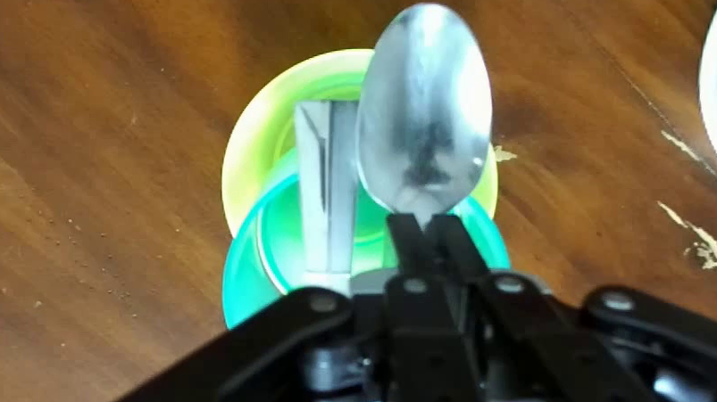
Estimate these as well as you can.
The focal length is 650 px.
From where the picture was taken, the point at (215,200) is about 0.335m away.
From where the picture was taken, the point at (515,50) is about 0.323m away.
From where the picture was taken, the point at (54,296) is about 0.345m away.
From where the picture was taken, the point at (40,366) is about 0.355m away.
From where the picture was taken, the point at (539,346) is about 0.104m away.
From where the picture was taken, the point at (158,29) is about 0.311m away.
